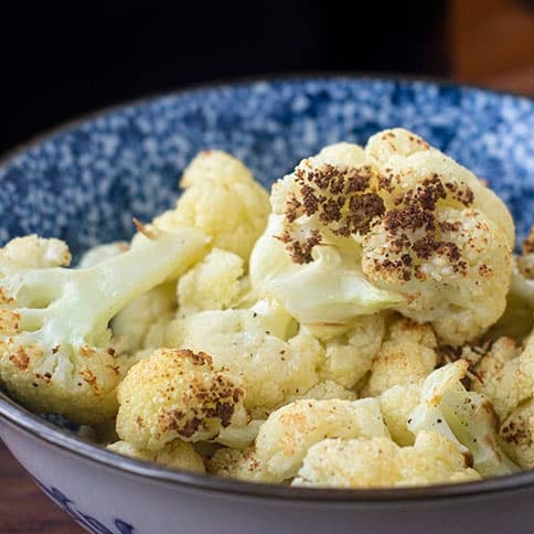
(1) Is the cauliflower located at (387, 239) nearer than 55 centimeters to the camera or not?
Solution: Yep.
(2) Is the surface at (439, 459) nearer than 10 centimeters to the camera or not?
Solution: Nope.
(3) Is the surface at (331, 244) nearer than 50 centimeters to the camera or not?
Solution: Yep.
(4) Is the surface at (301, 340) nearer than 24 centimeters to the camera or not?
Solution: Nope.
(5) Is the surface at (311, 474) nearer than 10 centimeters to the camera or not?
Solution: Nope.
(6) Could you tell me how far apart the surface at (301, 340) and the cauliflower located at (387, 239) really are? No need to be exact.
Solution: 3 centimeters.
